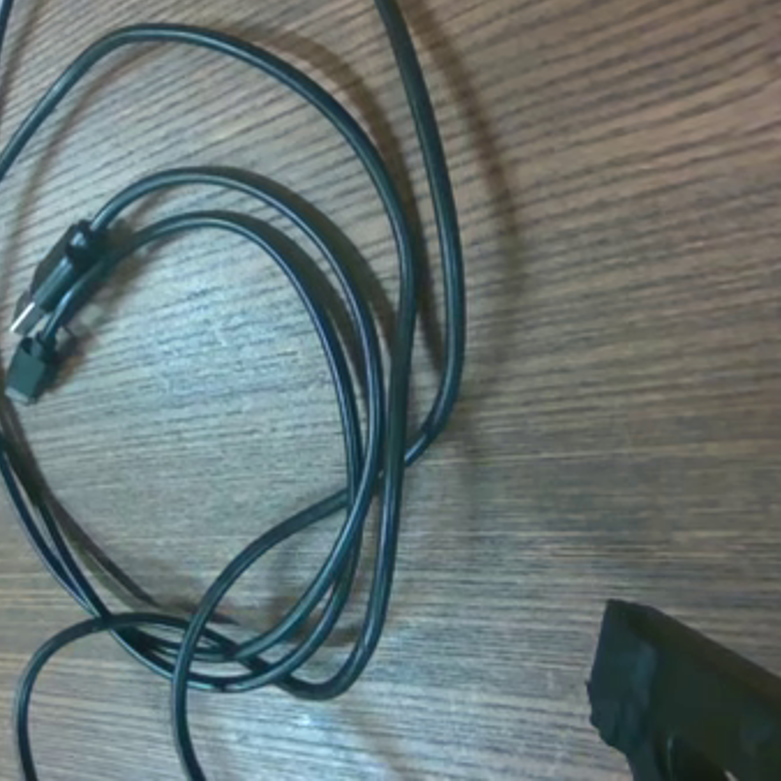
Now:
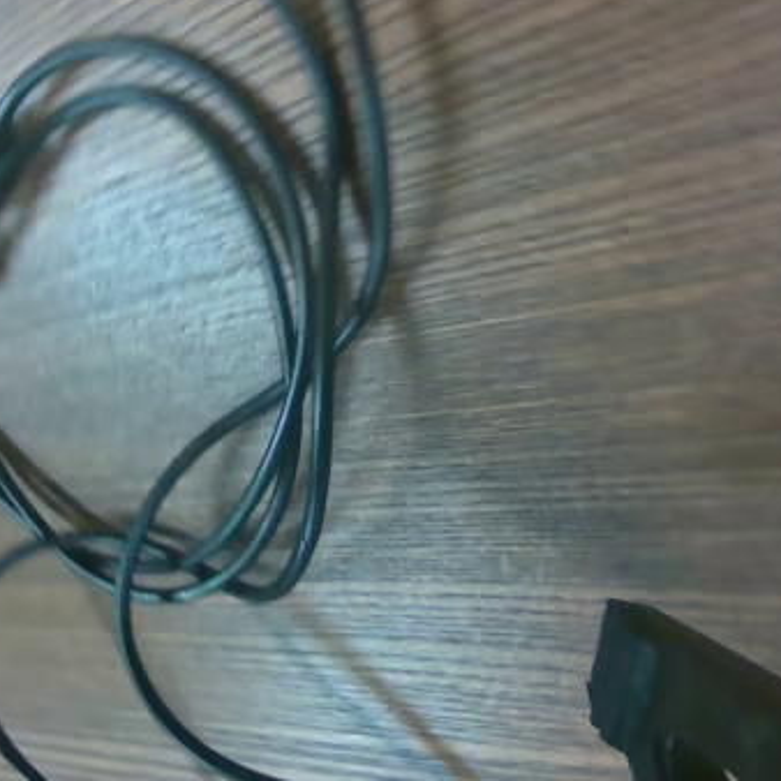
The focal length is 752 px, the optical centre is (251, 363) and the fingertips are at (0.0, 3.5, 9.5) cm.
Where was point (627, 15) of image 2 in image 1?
[685, 200]
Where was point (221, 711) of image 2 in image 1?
out of view
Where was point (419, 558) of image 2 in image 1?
[467, 667]
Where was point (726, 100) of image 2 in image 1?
[774, 283]
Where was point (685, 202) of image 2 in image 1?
[733, 367]
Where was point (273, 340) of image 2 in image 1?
[340, 452]
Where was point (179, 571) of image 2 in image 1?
[232, 662]
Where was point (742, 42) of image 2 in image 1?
out of view
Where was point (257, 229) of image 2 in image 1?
[330, 351]
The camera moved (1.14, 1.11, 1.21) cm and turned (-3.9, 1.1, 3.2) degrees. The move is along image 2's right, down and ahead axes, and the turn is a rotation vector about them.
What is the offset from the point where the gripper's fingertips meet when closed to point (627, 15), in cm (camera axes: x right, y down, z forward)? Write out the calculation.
Match in image 1: (685, 200)
Lens distortion: small
With the camera's turn undone = (685, 200) rotated by (3.9, -1.1, -3.2) degrees = (662, 124)
Parallax in y = 124 − 15 = 109 px
Pixels from centre = 124 − 363 = -239 px
Depth = (focal length × move down − pixels from centre × move ahead) ÷ parallax = (752 × 1.11 − (-239) × 1.21) ÷ 109 = (834.72 − (-289.19)) ÷ 109 = 1123.91 ÷ 109 = 10.3 cm
Right of the camera = (x − centre x) × depth ÷ focal length = (627 − 251) × 10.3 ÷ 752 = 5.2 cm
Down from the camera = (y − centre y) × depth ÷ focal length = (15 − 363) × 10.3 ÷ 752 = -4.8 cm
From the fingertips = (right, down, depth) − fingertips = (5.2, -4.8, 10.3) − (0.0, 3.5, 9.5) = (5.2, -8.3, 0.8) cm
Is that point where the fingertips would close? no
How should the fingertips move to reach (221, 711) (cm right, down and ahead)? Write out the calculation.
Match in image 1: out of view, so can't triangulate
Depth ≈ 17.6 cm
Right of the camera = (x − centre x) × depth ÷ focal length = (221 − 251) × 17.6 ÷ 752 = -0.7 cm
Down from the camera = (y − centre y) × depth ÷ focal length = (711 − 363) × 17.6 ÷ 752 = 8.1 cm
From the fingertips = (right, down, depth) − fingertips = (-0.7, 8.1, 17.6) − (0.0, 3.5, 9.5) = (-0.7, 4.6, 8.1) cm
Is that point where the fingertips would close? no
